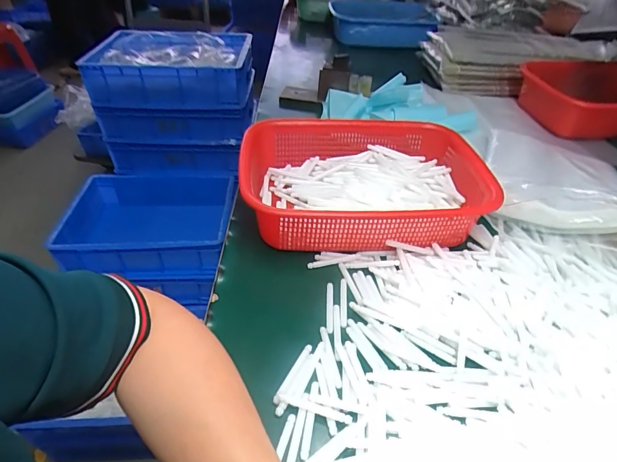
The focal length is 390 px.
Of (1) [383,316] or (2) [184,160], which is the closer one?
(1) [383,316]

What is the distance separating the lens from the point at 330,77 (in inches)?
27.49

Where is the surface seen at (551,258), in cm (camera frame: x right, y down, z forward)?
(27.4, 3.1, 44.4)

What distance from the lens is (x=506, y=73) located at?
0.766m

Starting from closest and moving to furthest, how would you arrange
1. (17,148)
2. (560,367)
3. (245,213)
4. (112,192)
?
1. (560,367)
2. (245,213)
3. (112,192)
4. (17,148)

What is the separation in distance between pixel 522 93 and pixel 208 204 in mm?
844

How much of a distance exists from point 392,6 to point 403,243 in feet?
2.757

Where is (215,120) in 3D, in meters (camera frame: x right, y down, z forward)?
(-0.248, -0.294, 1.041)

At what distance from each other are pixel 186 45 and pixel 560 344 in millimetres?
1129

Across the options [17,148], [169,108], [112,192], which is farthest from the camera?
[17,148]

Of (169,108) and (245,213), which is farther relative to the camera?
(169,108)

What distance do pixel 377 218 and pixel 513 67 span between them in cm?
57.0

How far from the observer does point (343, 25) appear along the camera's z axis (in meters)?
0.979

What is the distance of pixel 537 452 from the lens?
0.922ft

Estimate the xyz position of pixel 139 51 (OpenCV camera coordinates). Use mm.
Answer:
(-490, -523, 1139)

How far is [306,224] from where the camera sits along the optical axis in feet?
1.327

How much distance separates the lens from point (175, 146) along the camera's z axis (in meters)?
1.073

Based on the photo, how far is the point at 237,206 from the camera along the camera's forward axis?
1.614 ft

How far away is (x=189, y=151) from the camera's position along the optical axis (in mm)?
1086

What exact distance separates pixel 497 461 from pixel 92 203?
3.774 ft

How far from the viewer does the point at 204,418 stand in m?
0.249

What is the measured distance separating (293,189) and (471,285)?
23.6cm

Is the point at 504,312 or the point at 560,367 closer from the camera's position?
the point at 560,367
